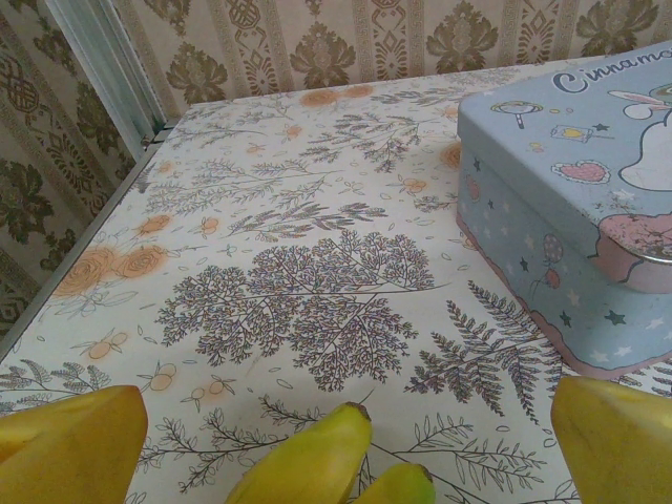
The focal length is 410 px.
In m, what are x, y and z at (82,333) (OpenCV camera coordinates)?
(-0.148, 0.046, 0.233)

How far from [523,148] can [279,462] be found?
0.488 feet

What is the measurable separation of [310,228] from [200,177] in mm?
127

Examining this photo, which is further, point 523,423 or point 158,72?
point 158,72

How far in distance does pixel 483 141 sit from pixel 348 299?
0.104m

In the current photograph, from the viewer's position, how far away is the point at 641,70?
0.198m

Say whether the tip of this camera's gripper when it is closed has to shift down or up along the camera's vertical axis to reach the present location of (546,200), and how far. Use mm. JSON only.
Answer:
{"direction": "up", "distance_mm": 54}

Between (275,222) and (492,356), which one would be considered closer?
(492,356)

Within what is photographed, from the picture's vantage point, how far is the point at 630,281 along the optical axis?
12.8 cm

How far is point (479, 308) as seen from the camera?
205 millimetres

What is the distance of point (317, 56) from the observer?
426 mm

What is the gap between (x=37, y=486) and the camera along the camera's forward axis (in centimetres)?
6.4

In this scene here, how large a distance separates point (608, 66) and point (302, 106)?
0.885 ft

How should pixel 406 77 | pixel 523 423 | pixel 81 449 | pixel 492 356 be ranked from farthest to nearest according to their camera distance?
pixel 406 77 > pixel 492 356 > pixel 523 423 > pixel 81 449

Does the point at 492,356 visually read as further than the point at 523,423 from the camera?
Yes

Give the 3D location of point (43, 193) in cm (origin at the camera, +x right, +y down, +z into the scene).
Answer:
(-26.0, -5.2, 35.5)

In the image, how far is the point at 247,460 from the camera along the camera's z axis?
16.8cm

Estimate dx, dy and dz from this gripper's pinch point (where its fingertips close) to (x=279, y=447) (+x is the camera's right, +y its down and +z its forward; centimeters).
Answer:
(-2.0, 2.6, 3.2)

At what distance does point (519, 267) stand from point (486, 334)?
35 mm

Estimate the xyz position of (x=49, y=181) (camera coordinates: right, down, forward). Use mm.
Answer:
(-259, -64, 362)

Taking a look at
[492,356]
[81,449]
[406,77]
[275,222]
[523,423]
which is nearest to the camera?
[81,449]

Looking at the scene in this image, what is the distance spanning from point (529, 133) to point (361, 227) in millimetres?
116

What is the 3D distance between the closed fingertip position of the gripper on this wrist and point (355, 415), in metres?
0.037

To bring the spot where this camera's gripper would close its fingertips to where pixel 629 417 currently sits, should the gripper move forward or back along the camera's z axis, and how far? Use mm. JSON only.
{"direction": "back", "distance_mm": 23}

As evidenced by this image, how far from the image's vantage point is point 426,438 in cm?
16.4

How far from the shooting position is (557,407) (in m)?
0.092

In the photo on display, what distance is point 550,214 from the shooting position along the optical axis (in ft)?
0.503
